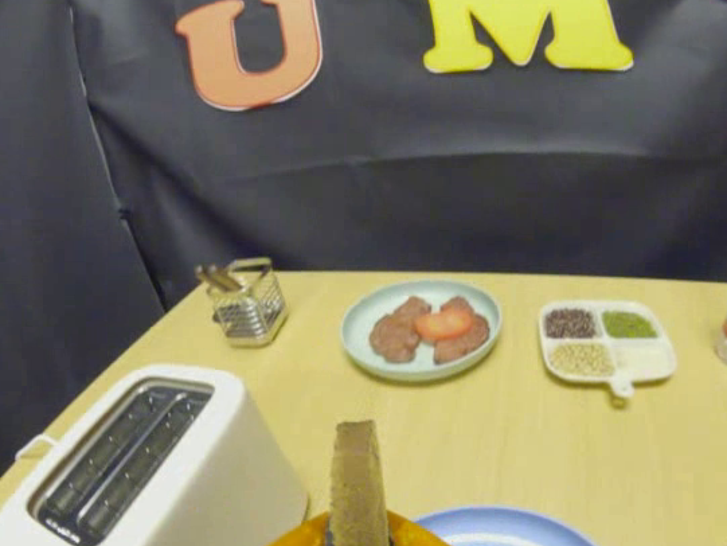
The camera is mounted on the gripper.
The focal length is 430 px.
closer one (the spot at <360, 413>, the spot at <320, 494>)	the spot at <320, 494>
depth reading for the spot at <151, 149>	32.2 inches
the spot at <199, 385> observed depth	10.3 inches
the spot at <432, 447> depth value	14.4 inches
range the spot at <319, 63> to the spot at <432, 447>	28.3 inches
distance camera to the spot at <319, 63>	27.4 inches
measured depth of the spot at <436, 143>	27.7 inches
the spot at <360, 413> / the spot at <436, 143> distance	20.5 inches
